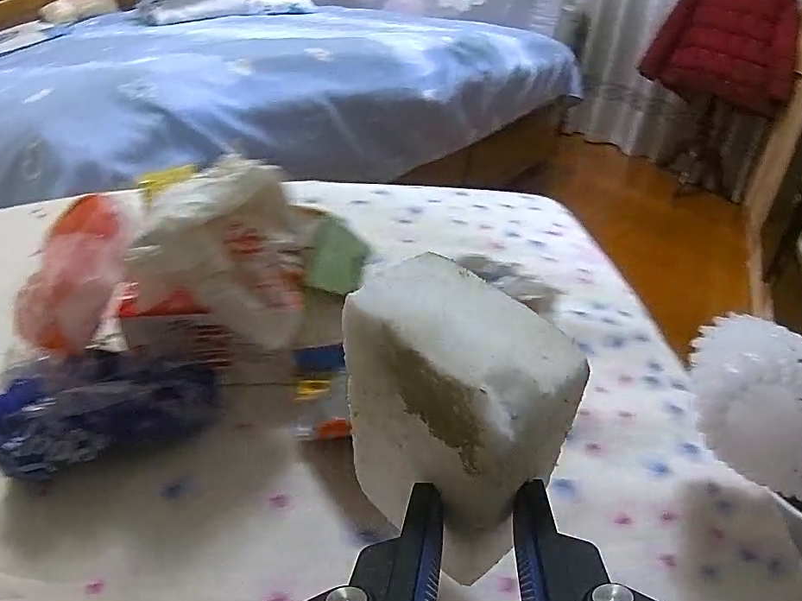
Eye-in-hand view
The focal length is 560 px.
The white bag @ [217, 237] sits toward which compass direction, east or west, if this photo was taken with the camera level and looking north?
west
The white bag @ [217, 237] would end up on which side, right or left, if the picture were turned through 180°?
right
